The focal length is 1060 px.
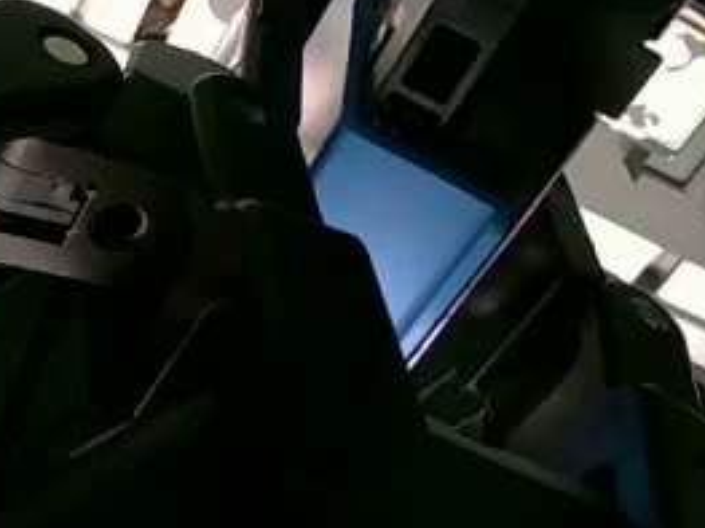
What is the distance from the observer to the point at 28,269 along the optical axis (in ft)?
0.350

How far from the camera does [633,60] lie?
0.109 m

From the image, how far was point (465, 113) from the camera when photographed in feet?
0.373

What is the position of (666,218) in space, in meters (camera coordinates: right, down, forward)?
(0.085, -0.013, 0.292)

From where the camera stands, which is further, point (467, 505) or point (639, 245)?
point (639, 245)

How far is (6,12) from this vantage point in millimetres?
105

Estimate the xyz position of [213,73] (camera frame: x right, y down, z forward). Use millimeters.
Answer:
(-16, -22, 122)

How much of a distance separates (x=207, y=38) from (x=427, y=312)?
0.563 ft

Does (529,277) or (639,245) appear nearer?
(529,277)

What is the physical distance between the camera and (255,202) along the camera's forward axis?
99 mm

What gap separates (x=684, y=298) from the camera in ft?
1.049

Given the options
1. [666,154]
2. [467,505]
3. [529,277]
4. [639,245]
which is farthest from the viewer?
[639,245]

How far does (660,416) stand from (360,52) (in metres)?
0.052

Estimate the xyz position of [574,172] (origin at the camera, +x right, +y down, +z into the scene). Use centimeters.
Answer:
(5.9, -2.5, 28.6)

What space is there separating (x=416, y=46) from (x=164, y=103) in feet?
0.095

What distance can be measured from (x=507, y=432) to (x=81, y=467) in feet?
0.212

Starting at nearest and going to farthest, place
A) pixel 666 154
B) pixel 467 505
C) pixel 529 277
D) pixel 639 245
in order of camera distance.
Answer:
pixel 467 505 → pixel 529 277 → pixel 666 154 → pixel 639 245

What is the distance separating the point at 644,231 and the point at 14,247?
22.4 cm

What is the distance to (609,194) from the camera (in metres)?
0.289

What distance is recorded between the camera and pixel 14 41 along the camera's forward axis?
102mm

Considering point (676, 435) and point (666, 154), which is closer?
point (676, 435)

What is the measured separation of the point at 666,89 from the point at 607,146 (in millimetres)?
24

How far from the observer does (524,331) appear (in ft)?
0.437
